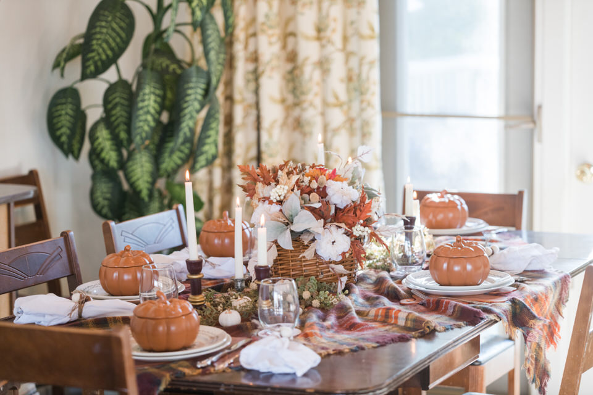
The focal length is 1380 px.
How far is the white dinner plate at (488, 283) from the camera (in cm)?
338.1
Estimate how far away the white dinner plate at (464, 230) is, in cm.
397.1
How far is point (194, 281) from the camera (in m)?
3.23
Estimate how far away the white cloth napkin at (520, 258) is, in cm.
351.2
